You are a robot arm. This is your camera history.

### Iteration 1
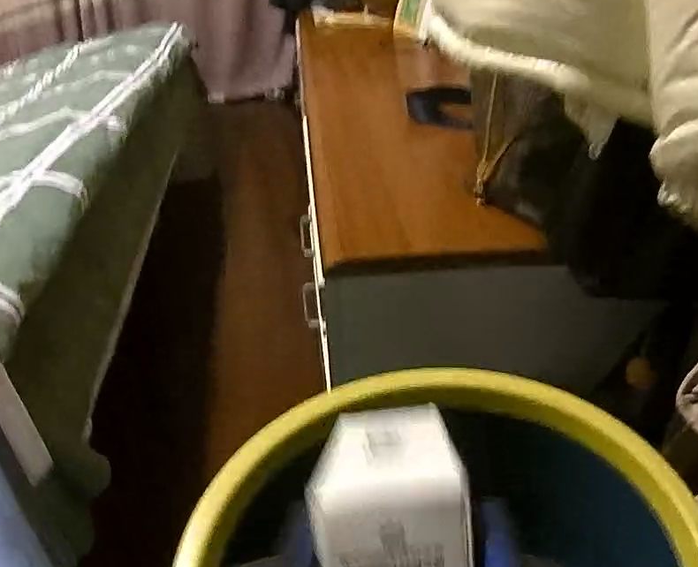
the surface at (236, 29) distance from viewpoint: 2522 mm.
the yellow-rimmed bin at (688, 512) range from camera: 193 mm.
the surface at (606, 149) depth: 324 mm.
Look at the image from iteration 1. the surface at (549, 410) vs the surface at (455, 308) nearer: The surface at (549, 410).

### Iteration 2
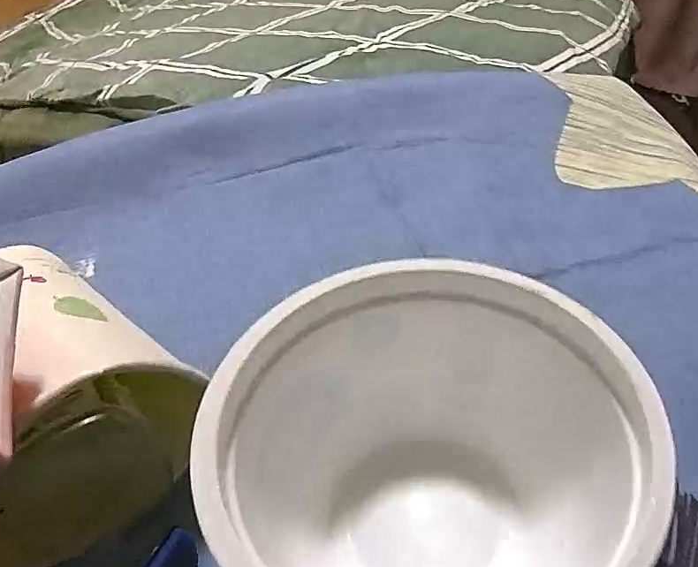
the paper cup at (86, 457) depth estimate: 117 mm.
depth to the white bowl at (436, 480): 135 mm.
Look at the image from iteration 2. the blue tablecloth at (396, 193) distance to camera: 240 mm.
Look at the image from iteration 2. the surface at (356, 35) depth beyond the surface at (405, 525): 944 mm.
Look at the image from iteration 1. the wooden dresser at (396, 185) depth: 699 mm.
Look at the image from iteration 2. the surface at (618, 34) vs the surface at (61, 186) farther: The surface at (618, 34).
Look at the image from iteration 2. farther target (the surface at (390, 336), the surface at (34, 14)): The surface at (34, 14).
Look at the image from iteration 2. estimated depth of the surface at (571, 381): 116 mm.
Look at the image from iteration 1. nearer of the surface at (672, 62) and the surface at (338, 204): The surface at (672, 62).
